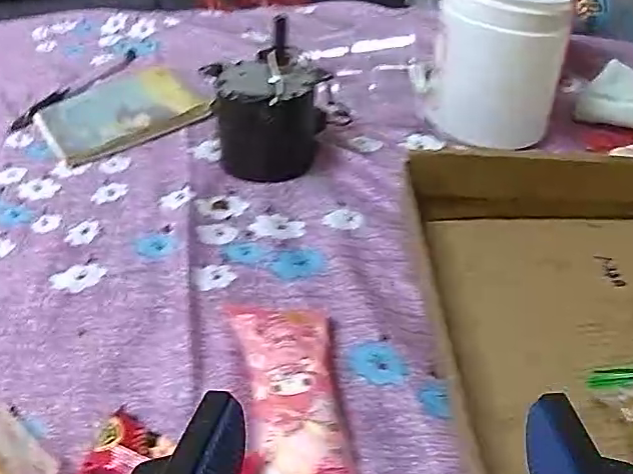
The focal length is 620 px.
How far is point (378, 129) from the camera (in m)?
0.402
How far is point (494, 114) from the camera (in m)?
0.385
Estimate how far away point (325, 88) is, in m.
0.435
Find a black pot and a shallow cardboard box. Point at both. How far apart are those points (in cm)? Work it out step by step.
Black pot: pixel (269, 124), depth ≈ 32.8 cm
Shallow cardboard box: pixel (595, 274), depth ≈ 29.6 cm
Difference across the image ≈ 18.7 cm
Depth difference = 32.8 - 29.6 = 3.2 cm
Total distance = √(difference across the image² + depth difference²) = √(18.7² + 3.2²) = 19.0 cm
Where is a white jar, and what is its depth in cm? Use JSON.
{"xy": [500, 64], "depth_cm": 36.2}
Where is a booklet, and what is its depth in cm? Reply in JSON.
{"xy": [124, 114], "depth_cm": 38.6}
